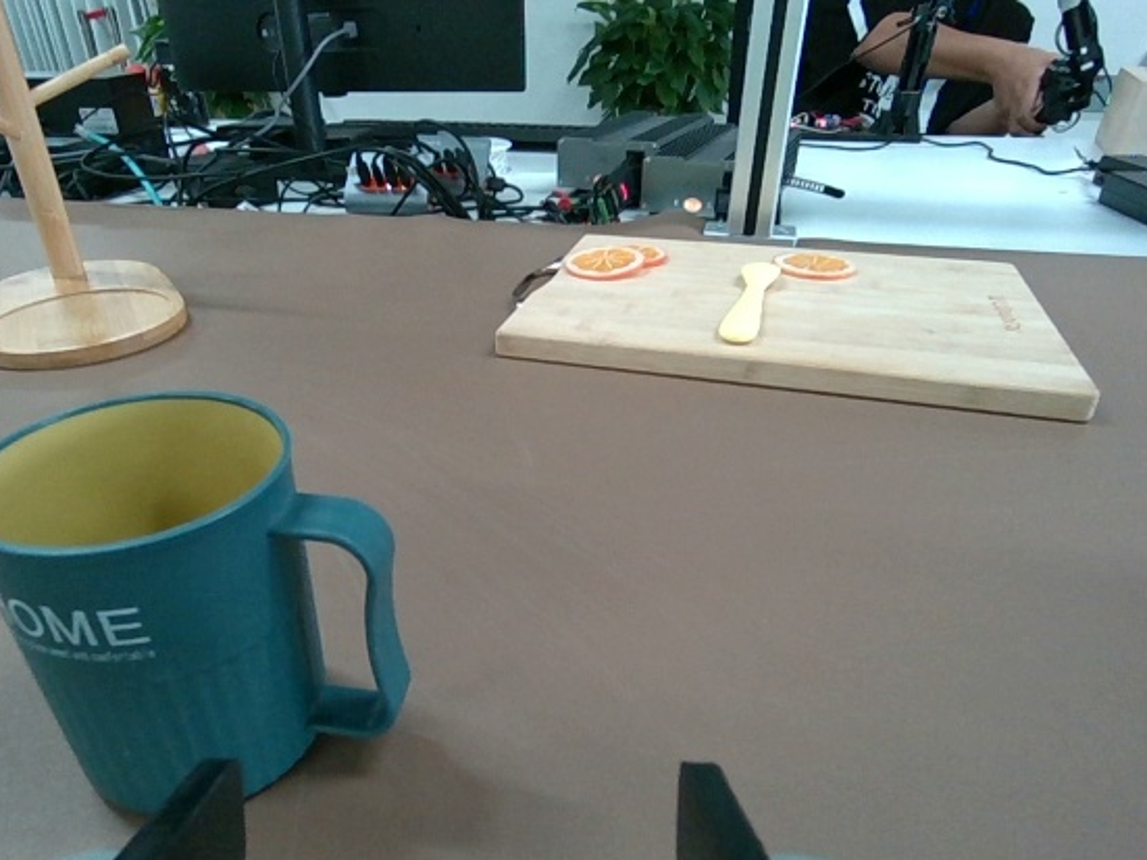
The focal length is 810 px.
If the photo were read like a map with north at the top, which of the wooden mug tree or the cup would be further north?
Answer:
the wooden mug tree
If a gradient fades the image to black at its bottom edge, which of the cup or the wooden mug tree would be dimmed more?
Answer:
the cup
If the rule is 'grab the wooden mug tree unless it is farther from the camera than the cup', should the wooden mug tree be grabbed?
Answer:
no
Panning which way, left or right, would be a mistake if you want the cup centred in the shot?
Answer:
right
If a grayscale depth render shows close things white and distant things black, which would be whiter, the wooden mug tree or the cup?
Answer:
the cup
